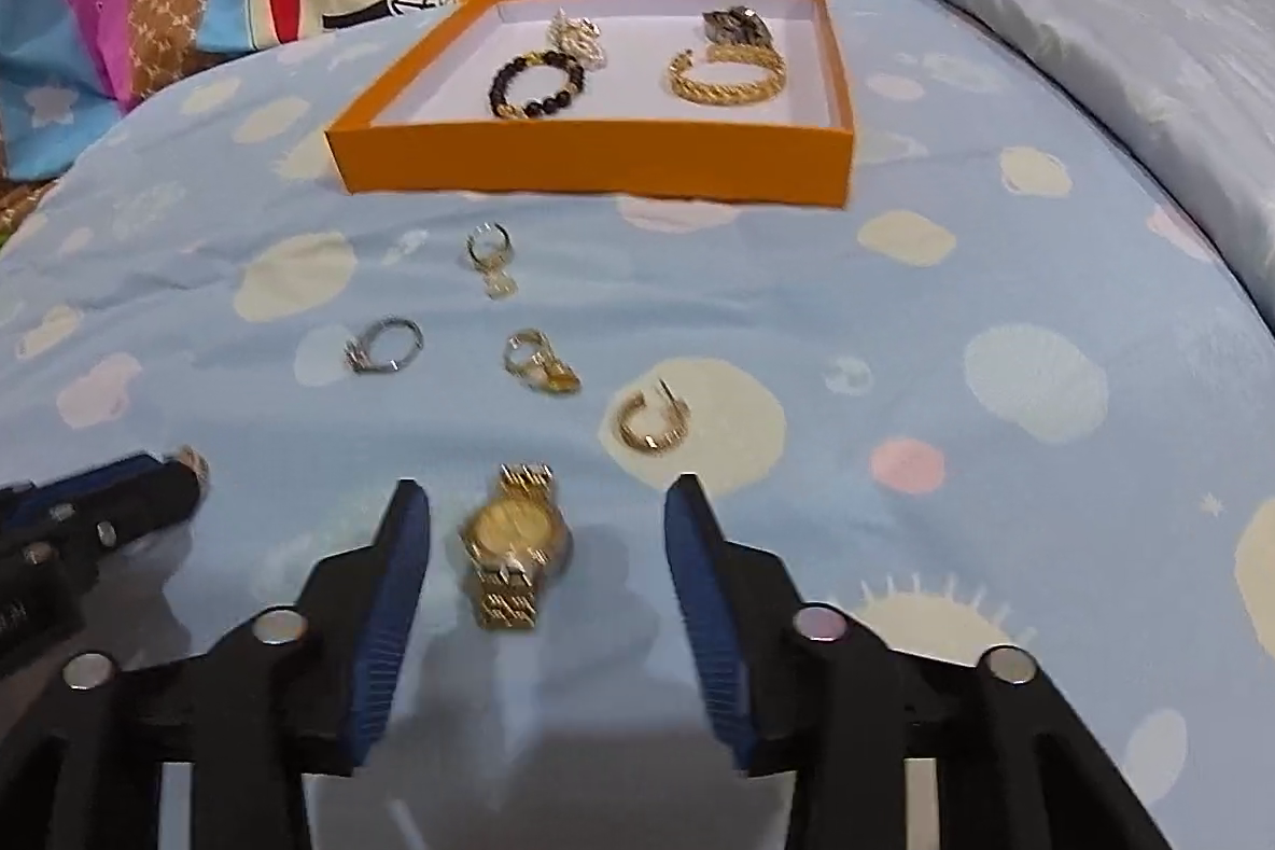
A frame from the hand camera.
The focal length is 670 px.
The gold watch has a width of 23 mm.
